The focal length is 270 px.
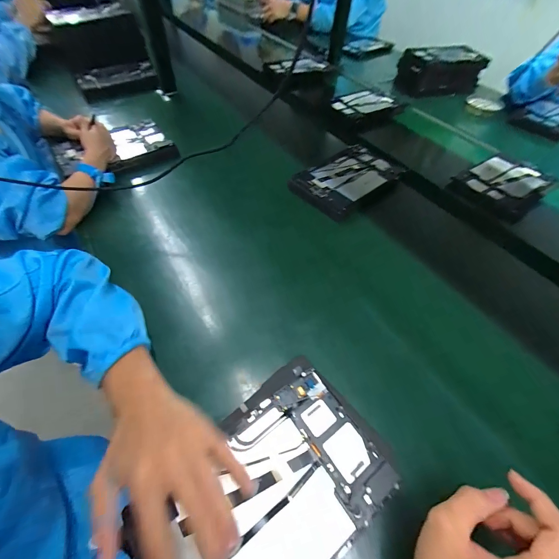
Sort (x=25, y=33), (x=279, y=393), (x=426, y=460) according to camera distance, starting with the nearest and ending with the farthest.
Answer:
(x=279, y=393) < (x=426, y=460) < (x=25, y=33)

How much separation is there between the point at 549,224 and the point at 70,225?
96.5cm

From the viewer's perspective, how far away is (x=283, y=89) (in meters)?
1.07

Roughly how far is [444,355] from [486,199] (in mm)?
390

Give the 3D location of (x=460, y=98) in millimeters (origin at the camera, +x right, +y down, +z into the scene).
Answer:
(630, -632, 952)

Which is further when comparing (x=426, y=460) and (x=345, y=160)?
(x=345, y=160)

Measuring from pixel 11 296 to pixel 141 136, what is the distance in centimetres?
52.4

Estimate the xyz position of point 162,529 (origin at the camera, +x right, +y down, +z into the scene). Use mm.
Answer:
(-98, 210, 228)

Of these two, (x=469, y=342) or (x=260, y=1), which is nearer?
(x=469, y=342)

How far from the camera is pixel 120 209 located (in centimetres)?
52.9

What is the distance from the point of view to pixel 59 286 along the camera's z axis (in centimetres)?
33.1

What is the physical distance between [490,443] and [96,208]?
74.5cm

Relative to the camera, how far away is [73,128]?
60.5 cm

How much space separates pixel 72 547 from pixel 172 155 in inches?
27.36

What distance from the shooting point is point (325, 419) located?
315mm

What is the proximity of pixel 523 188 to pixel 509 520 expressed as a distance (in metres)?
0.70

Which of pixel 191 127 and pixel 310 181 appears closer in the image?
pixel 310 181

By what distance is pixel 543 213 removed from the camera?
600mm

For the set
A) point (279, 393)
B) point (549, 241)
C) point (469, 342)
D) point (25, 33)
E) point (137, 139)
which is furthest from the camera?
point (25, 33)

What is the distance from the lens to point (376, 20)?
58.15 inches

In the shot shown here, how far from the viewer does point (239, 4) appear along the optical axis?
4.765 feet

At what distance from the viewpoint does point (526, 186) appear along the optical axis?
65.1 cm

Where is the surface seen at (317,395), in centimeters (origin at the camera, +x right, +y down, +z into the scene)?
(4.6, 14.1, 33.0)
